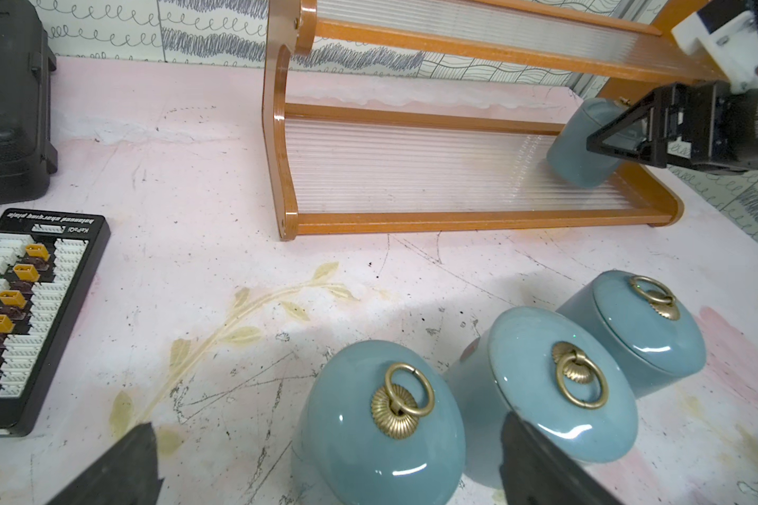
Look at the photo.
Report the distance the pale blue canister @ [630, 311] lies ahead of the fingertips along the gripper's heading. Tell me briefly.
12.8 centimetres.
Align with the pale blue canister @ [630, 311]: left or right? Tell me briefly.
Right, I think.
